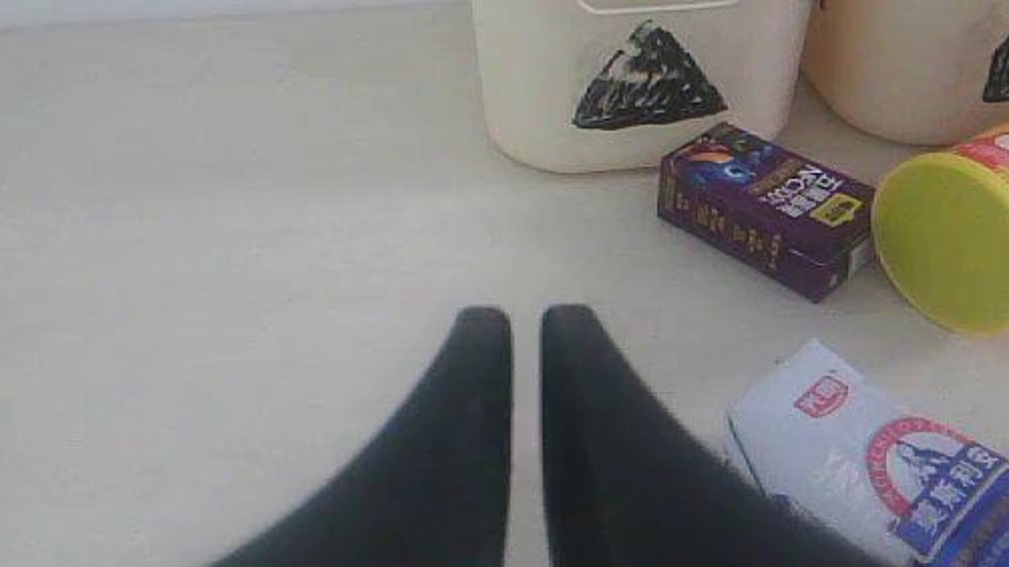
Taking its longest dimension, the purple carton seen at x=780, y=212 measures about 0.093 meters.
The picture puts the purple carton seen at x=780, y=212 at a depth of 0.399 meters.
